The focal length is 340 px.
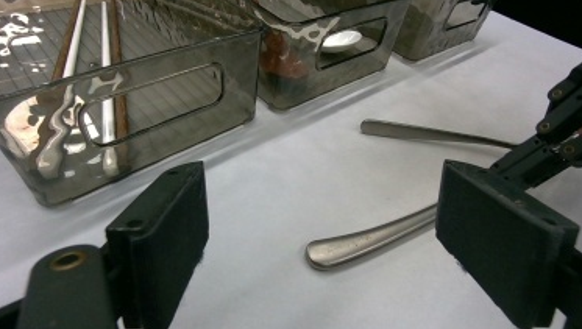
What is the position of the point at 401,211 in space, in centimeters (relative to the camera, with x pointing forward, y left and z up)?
(22.4, -7.4, -3.1)

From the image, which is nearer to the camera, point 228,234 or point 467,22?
point 228,234

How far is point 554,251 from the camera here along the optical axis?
64mm

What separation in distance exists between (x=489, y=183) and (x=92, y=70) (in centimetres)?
16.7

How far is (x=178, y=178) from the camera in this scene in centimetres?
8.7

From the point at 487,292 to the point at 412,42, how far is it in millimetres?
324

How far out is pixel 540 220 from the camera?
0.066 meters

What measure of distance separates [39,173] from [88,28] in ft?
0.699

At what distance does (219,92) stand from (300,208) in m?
0.095

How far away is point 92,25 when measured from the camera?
0.328 m

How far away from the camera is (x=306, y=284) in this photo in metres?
0.182

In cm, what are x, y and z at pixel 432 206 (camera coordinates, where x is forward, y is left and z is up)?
(22.7, -9.6, -2.8)

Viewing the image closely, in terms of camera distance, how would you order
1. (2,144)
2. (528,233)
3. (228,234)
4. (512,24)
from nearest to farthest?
1. (528,233)
2. (2,144)
3. (228,234)
4. (512,24)

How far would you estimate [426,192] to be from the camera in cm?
23.9

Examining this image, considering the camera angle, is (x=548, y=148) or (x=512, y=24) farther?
(x=512, y=24)

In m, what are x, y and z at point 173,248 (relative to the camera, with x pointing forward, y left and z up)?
(0.075, 0.026, -0.019)

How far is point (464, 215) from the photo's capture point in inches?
3.39

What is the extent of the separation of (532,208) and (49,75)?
0.325 metres

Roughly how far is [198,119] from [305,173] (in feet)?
0.263

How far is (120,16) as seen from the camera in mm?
348

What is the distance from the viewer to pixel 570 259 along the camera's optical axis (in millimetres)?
65

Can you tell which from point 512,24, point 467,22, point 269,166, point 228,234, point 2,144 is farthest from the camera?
point 512,24
